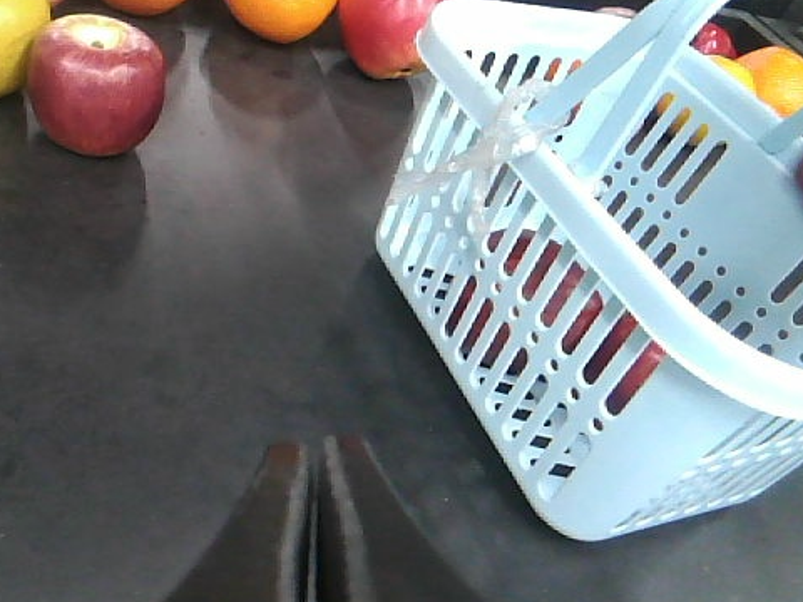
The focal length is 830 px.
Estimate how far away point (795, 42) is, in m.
0.91
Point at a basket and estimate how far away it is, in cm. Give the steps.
Position in the image: (588, 427)
Opposite edges: (623, 19), (623, 534)
Size in the image = 534 - 19 = 515 px
Physical size ≈ 23.1 cm
Distance from the camera = focal length × physical size / size in the image = 830 × 23.1 / 515 = 37.2 cm
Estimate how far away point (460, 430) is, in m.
0.43
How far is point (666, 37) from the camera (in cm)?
30.3
